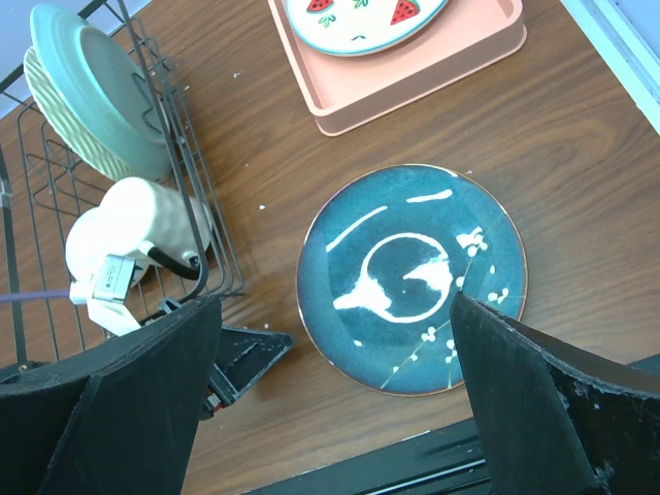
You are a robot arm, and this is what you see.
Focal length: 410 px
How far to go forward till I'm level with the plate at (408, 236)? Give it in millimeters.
about 185 millimeters
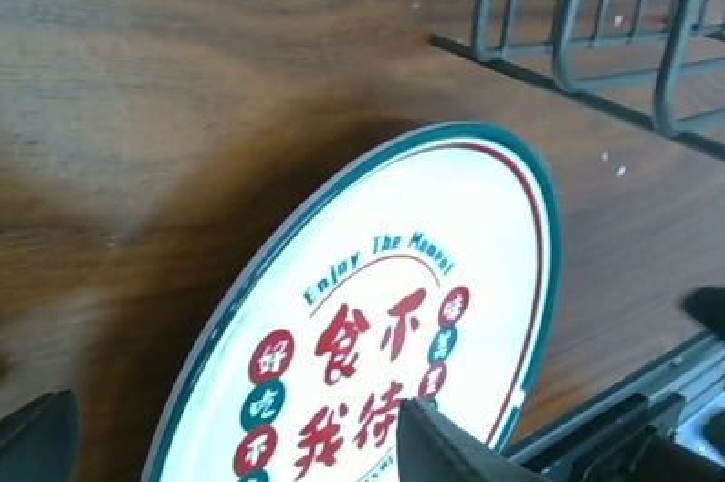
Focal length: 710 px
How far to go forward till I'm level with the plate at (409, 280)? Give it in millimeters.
about 84 millimeters
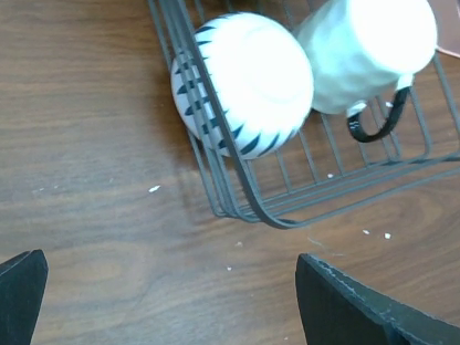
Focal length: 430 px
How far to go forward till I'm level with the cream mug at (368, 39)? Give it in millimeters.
about 198 millimeters
